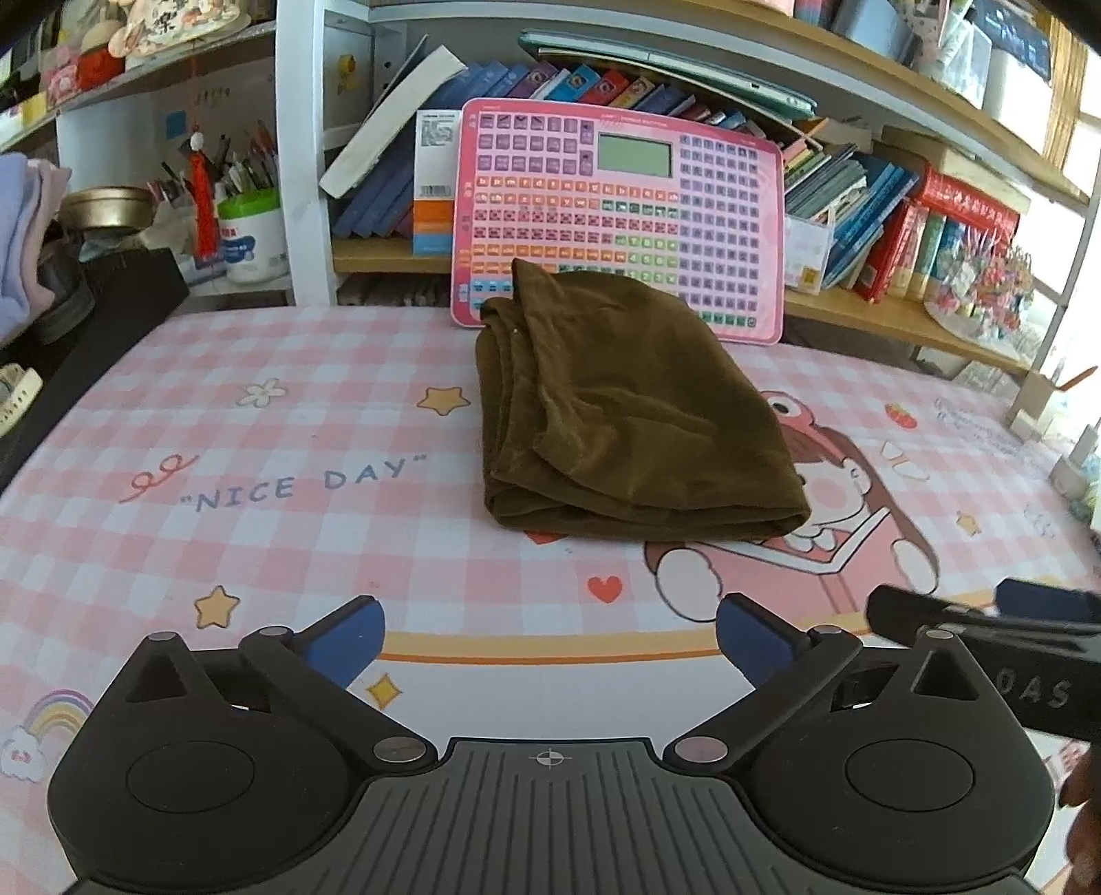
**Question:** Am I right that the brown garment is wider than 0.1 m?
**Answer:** Yep

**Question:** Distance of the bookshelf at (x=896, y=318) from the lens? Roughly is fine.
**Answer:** ~0.50 m

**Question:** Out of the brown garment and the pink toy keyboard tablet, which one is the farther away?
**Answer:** The pink toy keyboard tablet

